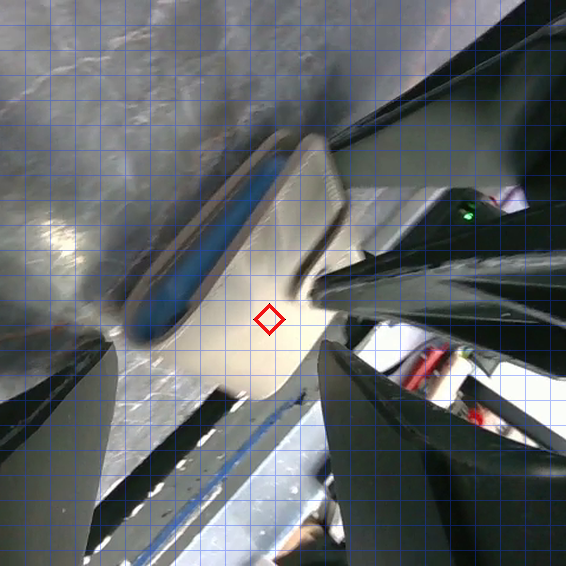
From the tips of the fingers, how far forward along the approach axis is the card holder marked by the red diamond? 0.021 m
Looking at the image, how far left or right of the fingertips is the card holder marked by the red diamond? right: 0.018 m
